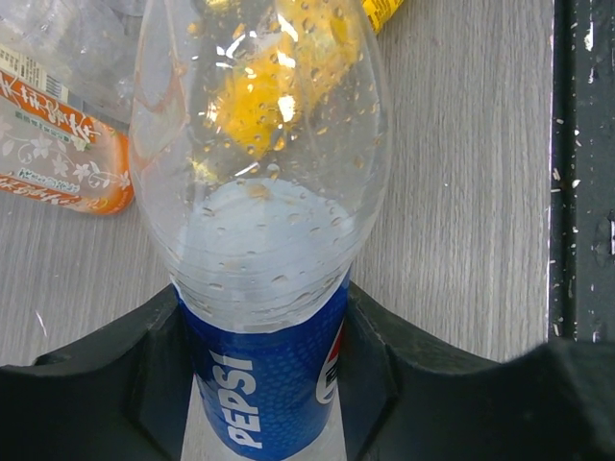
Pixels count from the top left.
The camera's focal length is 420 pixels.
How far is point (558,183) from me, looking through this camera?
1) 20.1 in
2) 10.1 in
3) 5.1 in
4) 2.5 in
2) 10.1 in
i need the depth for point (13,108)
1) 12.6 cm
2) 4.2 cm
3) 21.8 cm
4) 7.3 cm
3) 21.8 cm
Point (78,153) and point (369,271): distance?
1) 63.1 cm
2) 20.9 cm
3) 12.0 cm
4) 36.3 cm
2) 20.9 cm
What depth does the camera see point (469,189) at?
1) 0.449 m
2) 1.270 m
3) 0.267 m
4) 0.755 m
3) 0.267 m
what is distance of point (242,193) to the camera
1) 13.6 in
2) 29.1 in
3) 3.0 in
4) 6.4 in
3) 3.0 in
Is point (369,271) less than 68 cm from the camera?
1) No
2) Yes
2) Yes
